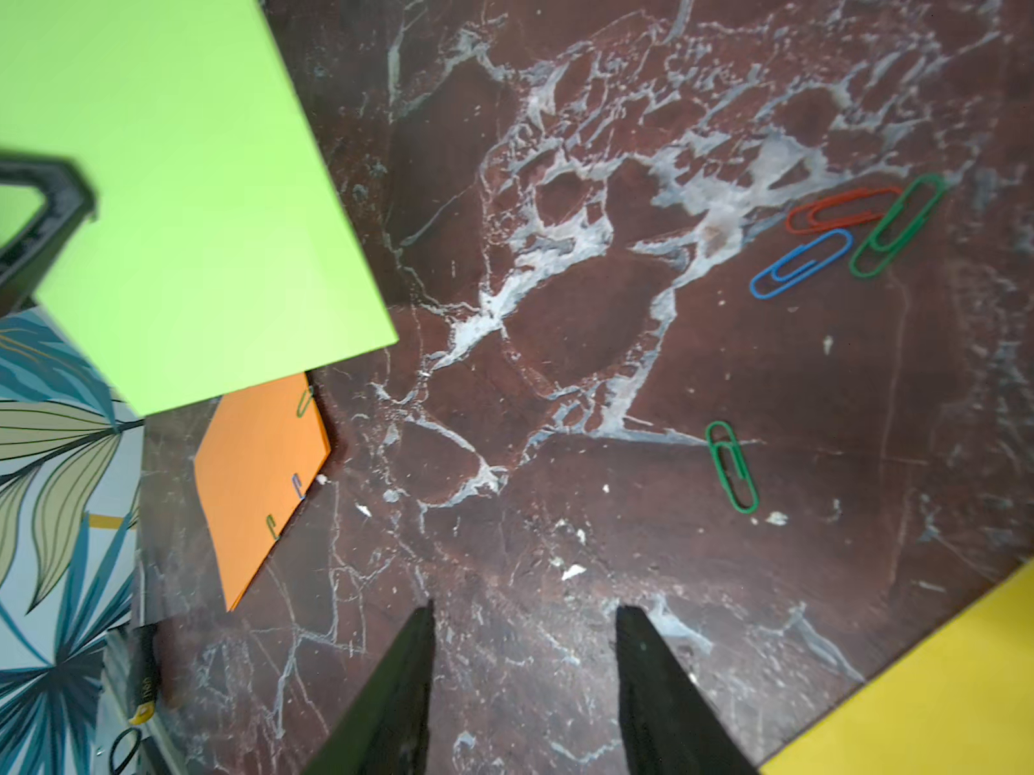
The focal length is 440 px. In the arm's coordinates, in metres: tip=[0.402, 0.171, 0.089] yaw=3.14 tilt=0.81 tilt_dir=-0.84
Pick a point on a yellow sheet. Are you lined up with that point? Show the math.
Yellow sheet: at (1022, 690)
Where the gripper would land if it went straight down: (648, 553)
Error right in the image: about 0.090 m
Error up in the image: about -0.015 m
Image right, in the arm's axes = (cos(yaw), sin(yaw)) = (cos(3.14), sin(3.14)) = (-1.000, 0.002)
Image up, in the arm's axes = (-sin(yaw), cos(yaw)) = (-0.002, -1.000)
Move = error right * image right + error up * image up = 0.090 * (-1.000, 0.002) + (-0.015) * (-0.002, -1.000) = (-0.090, 0.015) m
Target = tip + move = (0.402, 0.171) + (-0.090, 0.015) = (0.312, 0.186) m
Length of the move = sqrt((-0.090)^2 + 0.015^2) = 0.091 m
Lined up (within 0.02 m)? 0.091 >= 0.02, so no
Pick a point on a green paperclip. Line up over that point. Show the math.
Green paperclip: at (872, 243)
Where the gripper would land if it went straight down: (648, 553)
Error right in the image: about 0.069 m
Error up in the image: about 0.089 m
Image right, in the arm's axes = (cos(yaw), sin(yaw)) = (cos(3.14), sin(3.14)) = (-1.000, 0.002)
Image up, in the arm's axes = (-sin(yaw), cos(yaw)) = (-0.002, -1.000)
Move = error right * image right + error up * image up = 0.069 * (-1.000, 0.002) + 0.089 * (-0.002, -1.000) = (-0.069, -0.089) m
Target = tip + move = (0.402, 0.171) + (-0.069, -0.089) = (0.333, 0.082) m
Length of the move = sqrt((-0.069)^2 + (-0.089)^2) = 0.113 m
Lined up before moving (within 0.02 m)? 0.113 >= 0.02, so no
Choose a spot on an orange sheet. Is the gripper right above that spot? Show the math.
Orange sheet: at (264, 447)
Where the gripper would land if it went straight down: (648, 553)
Error right in the image: about -0.302 m
Error up in the image: about 0.028 m
Image right, in the arm's axes = (cos(yaw), sin(yaw)) = (cos(3.14), sin(3.14)) = (-1.000, 0.002)
Image up, in the arm's axes = (-sin(yaw), cos(yaw)) = (-0.002, -1.000)
Move = error right * image right + error up * image up = -0.302 * (-1.000, 0.002) + 0.028 * (-0.002, -1.000) = (0.302, -0.029) m
Target = tip + move = (0.402, 0.171) + (0.302, -0.029) = (0.704, 0.142) m
Length of the move = sqrt(0.302^2 + (-0.029)^2) = 0.303 m
Lined up (within 0.02 m)? 0.303 >= 0.02, so no
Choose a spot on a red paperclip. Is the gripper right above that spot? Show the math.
Red paperclip: at (854, 195)
Where the gripper would land if it went straight down: (648, 553)
Error right in the image: about 0.066 m
Error up in the image: about 0.104 m
Image right, in the arm's axes = (cos(yaw), sin(yaw)) = (cos(3.14), sin(3.14)) = (-1.000, 0.002)
Image up, in the arm's axes = (-sin(yaw), cos(yaw)) = (-0.002, -1.000)
Move = error right * image right + error up * image up = 0.066 * (-1.000, 0.002) + 0.104 * (-0.002, -1.000) = (-0.066, -0.104) m
Target = tip + move = (0.402, 0.171) + (-0.066, -0.104) = (0.336, 0.067) m
Length of the move = sqrt((-0.066)^2 + (-0.104)^2) = 0.123 m
Lined up (within 0.02 m)? 0.123 >= 0.02, so no
